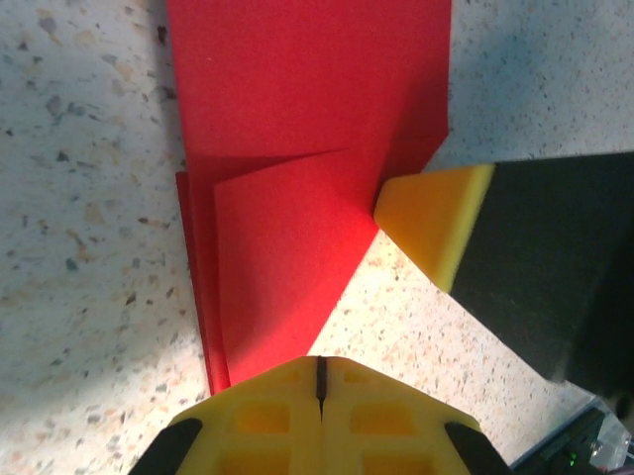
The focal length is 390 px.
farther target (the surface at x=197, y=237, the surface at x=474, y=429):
the surface at x=197, y=237
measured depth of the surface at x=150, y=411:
10.3 cm
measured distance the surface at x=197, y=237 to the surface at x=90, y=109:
3.6 cm
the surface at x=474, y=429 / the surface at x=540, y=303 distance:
4.3 cm
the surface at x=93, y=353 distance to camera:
9.0 cm
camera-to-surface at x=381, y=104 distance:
11.9 cm
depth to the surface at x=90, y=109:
7.8 cm
